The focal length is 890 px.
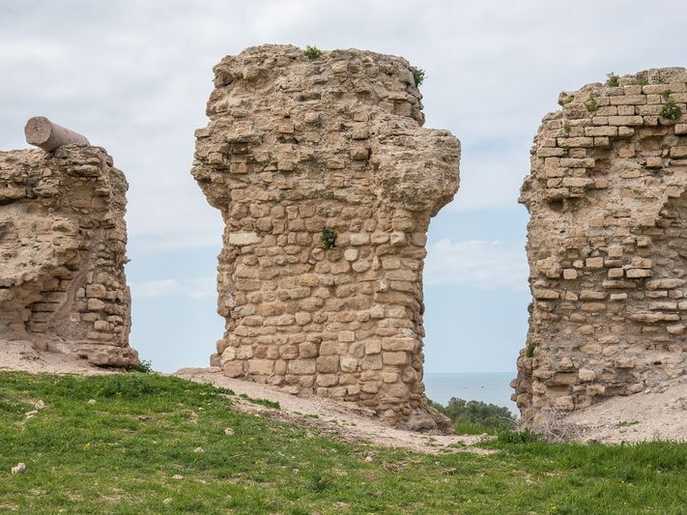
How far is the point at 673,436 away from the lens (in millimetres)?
9404

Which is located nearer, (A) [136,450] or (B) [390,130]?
(A) [136,450]

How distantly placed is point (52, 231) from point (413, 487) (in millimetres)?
7593

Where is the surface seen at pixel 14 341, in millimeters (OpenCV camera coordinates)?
(-4657, 1188, 12466)

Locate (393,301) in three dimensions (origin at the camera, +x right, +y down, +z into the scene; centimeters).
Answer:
(66, 58, 1160)

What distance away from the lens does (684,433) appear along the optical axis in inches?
370

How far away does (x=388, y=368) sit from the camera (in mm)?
11446

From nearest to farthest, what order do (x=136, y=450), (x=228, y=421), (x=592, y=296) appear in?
(x=136, y=450)
(x=228, y=421)
(x=592, y=296)

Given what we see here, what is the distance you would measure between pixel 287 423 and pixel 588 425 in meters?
3.52

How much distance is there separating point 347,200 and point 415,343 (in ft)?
6.96

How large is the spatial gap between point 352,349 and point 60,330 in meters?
4.44

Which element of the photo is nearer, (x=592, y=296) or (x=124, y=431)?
(x=124, y=431)

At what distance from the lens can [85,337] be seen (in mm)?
12899

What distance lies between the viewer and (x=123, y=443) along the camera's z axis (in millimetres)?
7906

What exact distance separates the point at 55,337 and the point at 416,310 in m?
5.27

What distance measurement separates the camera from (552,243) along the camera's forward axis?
38.2ft

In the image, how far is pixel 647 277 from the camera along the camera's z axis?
11.4 meters

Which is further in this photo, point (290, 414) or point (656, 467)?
point (290, 414)

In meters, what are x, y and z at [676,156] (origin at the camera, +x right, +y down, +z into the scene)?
(4.38, -1.33, 11.70)

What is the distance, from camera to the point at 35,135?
12.7 m

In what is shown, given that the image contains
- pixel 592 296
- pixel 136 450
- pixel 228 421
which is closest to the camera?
pixel 136 450

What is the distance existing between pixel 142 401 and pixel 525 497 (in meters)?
4.47

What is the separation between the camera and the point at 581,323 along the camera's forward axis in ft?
37.6
